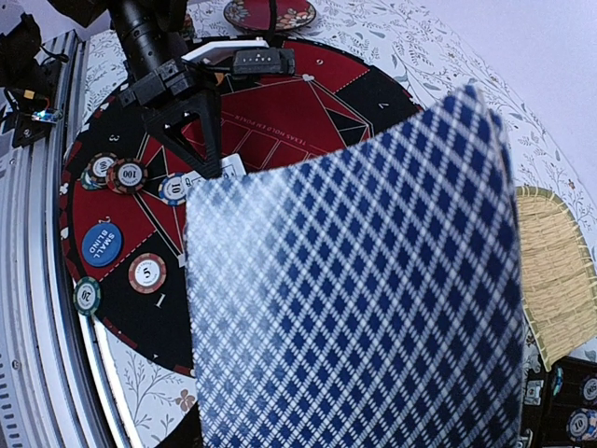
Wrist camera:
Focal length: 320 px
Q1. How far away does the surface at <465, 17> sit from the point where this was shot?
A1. around 49.1 centimetres

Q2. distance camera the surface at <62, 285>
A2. around 26.5 centimetres

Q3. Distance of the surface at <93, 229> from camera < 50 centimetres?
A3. yes

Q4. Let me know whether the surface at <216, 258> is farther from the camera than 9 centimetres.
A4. no

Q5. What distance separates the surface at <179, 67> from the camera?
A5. around 20.9 centimetres

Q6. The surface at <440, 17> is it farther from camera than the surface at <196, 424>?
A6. yes

